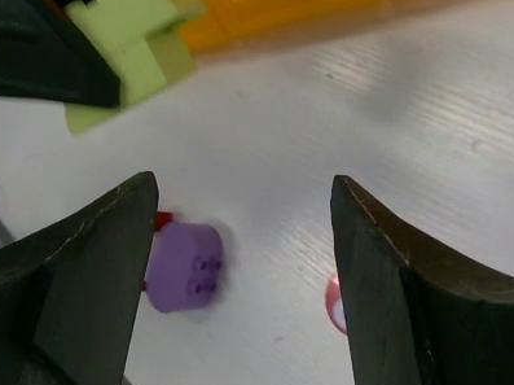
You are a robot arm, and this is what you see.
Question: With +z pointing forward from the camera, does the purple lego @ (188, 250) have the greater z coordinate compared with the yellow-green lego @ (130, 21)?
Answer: yes

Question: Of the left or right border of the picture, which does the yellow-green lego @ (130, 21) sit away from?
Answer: right

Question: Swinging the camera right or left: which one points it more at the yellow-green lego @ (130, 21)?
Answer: left

